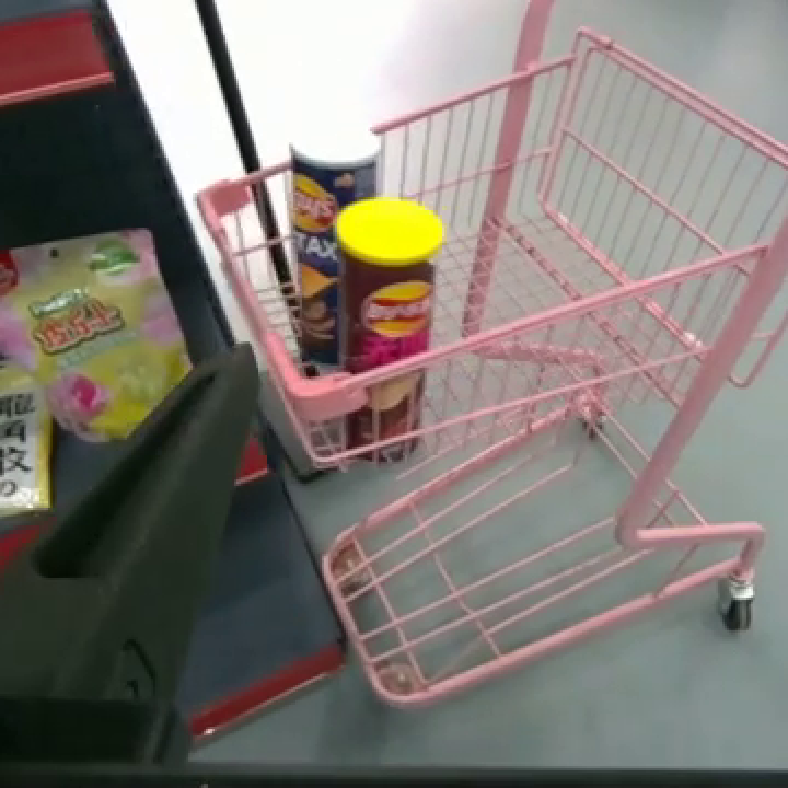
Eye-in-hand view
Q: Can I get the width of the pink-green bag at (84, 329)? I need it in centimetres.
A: 15.5
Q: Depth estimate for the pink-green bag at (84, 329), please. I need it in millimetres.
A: 677
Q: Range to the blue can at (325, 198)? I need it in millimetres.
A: 556
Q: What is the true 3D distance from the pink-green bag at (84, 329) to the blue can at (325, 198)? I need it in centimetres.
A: 29.1
